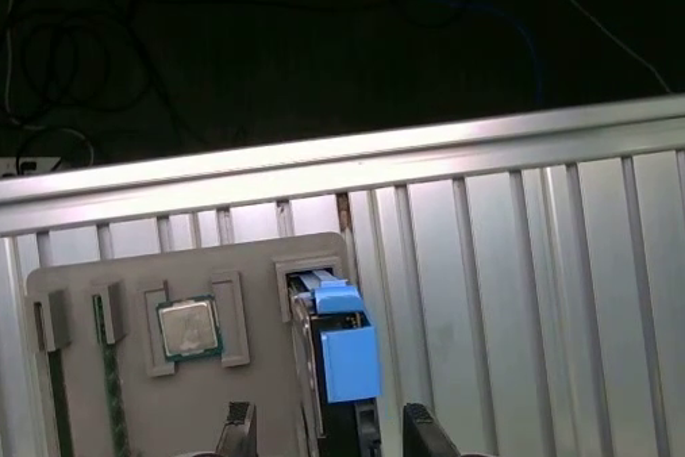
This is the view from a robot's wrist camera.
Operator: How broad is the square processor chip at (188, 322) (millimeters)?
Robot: Around 35mm.
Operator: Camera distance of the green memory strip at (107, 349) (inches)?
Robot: Around 12.8in.
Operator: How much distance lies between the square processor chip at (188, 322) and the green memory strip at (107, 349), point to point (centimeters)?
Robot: Around 5.1cm.
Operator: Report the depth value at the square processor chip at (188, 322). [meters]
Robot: Around 0.332m.
